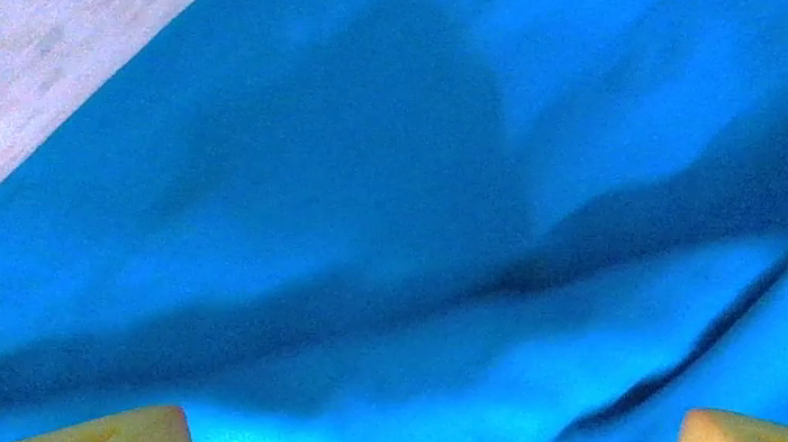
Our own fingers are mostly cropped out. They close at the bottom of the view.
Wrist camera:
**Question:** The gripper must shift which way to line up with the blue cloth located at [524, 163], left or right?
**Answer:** Right

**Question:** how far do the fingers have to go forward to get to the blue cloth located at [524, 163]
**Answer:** 8.3 cm

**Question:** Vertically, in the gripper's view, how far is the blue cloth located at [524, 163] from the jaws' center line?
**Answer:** Up 1.3 cm

